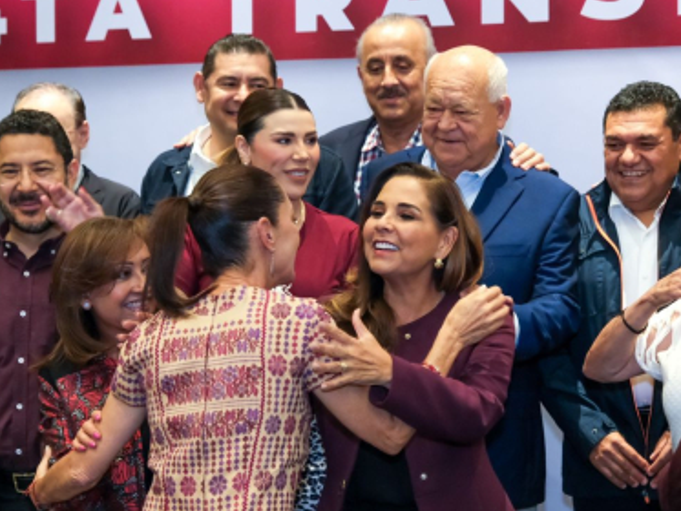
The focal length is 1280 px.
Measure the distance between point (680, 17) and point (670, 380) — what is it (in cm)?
205

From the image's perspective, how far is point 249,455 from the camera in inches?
101

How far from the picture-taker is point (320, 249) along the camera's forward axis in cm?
347

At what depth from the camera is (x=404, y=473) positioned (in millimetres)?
2964

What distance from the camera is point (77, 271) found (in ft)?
10.7

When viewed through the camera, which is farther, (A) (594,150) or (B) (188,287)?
(A) (594,150)

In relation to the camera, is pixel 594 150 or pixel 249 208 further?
pixel 594 150

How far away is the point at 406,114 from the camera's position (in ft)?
14.8

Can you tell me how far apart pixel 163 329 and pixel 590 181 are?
269cm

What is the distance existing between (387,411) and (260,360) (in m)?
0.35

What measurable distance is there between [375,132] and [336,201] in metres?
0.65

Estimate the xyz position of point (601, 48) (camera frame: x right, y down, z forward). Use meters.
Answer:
(0.98, -0.78, 4.85)

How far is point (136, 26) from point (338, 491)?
3.05m

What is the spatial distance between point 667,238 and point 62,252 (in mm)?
1892

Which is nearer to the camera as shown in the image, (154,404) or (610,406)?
(154,404)

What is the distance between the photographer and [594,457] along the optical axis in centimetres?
386

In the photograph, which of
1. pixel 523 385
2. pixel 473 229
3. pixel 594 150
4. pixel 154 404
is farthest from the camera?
pixel 594 150

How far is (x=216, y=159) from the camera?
4.37 m

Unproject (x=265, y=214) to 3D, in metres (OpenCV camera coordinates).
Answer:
(-0.16, -0.09, 2.69)

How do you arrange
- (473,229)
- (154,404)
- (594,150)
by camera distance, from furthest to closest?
(594,150), (473,229), (154,404)

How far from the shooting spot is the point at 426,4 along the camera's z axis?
5012 millimetres

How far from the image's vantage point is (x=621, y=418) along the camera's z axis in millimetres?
3981

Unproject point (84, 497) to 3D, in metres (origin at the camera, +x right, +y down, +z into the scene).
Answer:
(-0.63, 0.60, 3.16)
